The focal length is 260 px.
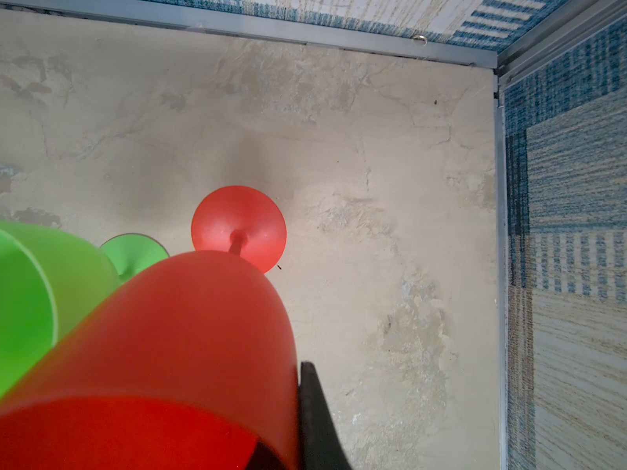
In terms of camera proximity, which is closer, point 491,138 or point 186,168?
point 186,168

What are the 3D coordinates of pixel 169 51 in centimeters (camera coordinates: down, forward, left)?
(-17.4, 25.6, 14.6)

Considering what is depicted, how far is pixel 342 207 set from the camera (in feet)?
0.962

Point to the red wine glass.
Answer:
[177, 346]

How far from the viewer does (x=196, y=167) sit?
259 millimetres

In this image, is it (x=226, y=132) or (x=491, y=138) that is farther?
(x=491, y=138)

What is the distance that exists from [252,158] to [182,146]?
7.0 cm

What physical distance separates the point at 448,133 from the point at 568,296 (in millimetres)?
223

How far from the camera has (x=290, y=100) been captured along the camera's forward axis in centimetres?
28.3

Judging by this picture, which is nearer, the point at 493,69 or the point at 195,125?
the point at 195,125

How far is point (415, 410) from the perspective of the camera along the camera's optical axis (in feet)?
1.009

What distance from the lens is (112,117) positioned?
0.796 ft

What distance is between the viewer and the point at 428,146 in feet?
1.047

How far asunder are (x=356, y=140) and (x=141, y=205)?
233 mm

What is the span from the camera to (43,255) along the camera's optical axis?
9.5cm

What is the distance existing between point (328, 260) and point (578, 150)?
0.304 m

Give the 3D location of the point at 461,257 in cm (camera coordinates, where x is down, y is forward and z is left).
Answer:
(2.5, 32.5, -17.4)

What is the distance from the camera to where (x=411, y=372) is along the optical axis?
0.307 meters
